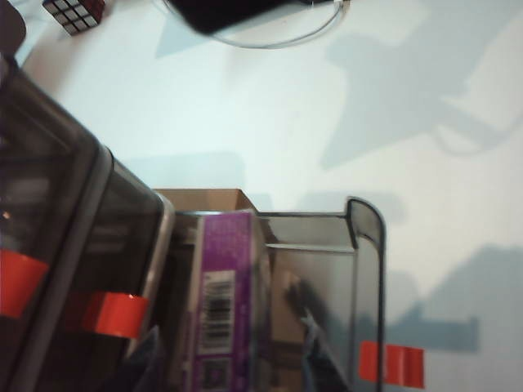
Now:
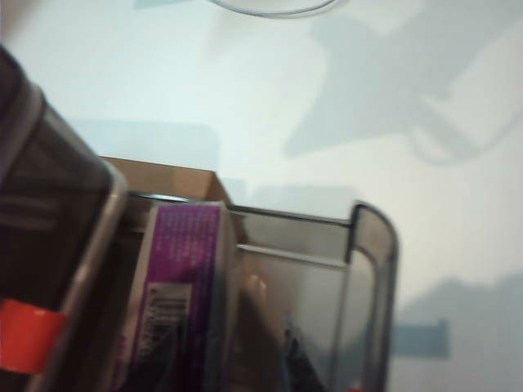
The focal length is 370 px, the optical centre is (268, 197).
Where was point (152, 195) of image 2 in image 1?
[195, 212]
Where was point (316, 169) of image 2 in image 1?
[330, 175]
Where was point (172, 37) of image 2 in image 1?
[192, 79]
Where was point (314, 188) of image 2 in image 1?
[330, 192]
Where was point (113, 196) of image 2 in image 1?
[165, 218]
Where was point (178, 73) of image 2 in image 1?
[201, 109]
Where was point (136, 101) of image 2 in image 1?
[170, 139]
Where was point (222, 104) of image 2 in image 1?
[242, 131]
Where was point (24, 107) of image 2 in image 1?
[101, 165]
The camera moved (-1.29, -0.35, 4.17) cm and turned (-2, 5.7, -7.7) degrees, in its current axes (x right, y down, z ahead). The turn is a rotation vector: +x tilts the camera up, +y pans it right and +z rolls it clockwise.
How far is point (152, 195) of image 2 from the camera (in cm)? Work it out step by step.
Same point in image 1: (195, 212)
Lens distortion: small
Without the rotation = (195, 212) rotated by (2, -5.7, 7.7) degrees = (155, 187)
Parallax in y = 187 − 195 = -8 px, too small to triangulate
Estimated depth ≈ 16.9 cm
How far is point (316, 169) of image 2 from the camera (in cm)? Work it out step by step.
Same point in image 1: (330, 175)
Lens distortion: small
Without the rotation = (330, 175) rotated by (2, -5.7, 7.7) degrees = (296, 168)
Parallax in x = 296 − 316 = -20 px
Pixels from centre = 296 − 268 = 28 px
Depth = (focal length × move right − pixels from centre × move ahead) ÷ parallax = (370 × (-1.29) − 28 × 4.17) ÷ (-20) = (-477.3 − 116.76) ÷ (-20) = -594.06 ÷ (-20) = 29.7 cm
